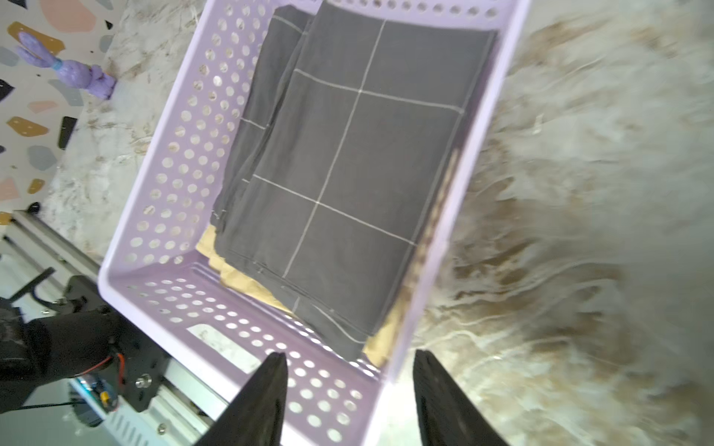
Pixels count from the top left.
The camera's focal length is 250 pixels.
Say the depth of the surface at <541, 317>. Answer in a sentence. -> Its depth is about 0.189 metres.
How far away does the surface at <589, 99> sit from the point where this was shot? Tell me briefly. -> 0.200 metres or so.
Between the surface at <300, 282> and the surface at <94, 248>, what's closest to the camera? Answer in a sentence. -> I'd say the surface at <300, 282>.
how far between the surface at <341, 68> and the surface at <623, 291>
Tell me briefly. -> Somewhere around 0.260 metres.
